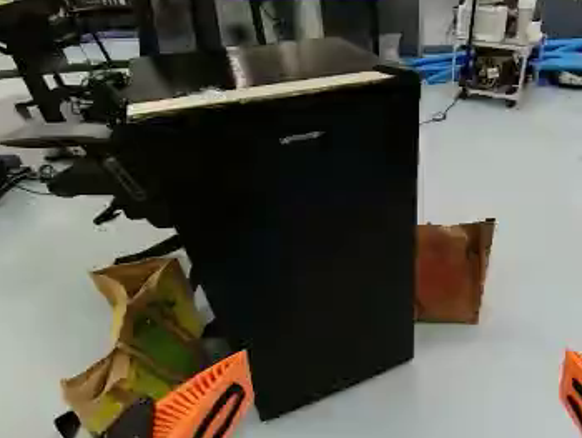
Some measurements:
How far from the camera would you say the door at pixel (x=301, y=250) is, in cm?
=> 80.2
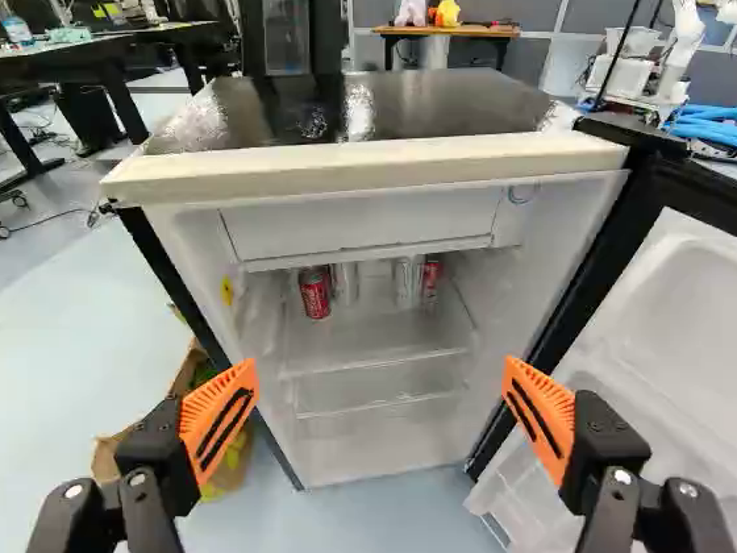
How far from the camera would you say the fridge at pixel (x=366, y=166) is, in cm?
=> 24.0
